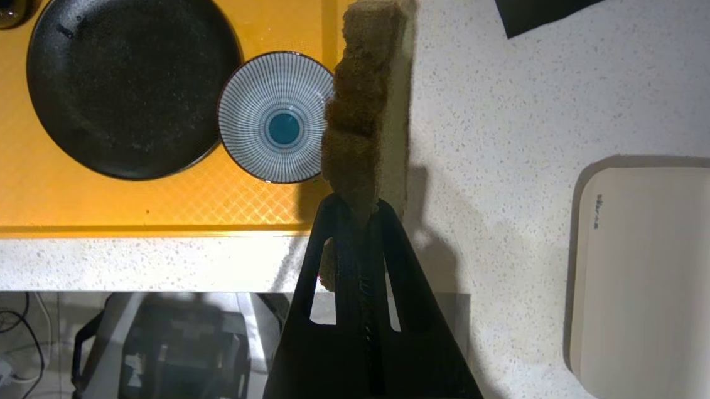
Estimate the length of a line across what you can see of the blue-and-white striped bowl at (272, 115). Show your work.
Physical size ≈ 11.4 cm
Endpoints: (262, 179), (283, 52)
Size in the image = √((283 − 262)² + (179 − 52)²) = 129 px
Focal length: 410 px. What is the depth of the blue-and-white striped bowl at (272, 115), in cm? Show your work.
Distance = focal length × physical size / size in the image = 410 × 11.4 / 129 = 36.2 cm
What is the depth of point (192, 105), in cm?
40.6
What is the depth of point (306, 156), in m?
0.402
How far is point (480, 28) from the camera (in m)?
0.427
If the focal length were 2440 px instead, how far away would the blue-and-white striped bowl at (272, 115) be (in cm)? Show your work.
Distance = focal length × physical size / size in the image = 2440 × 11.4 / 129 = 215.6 cm
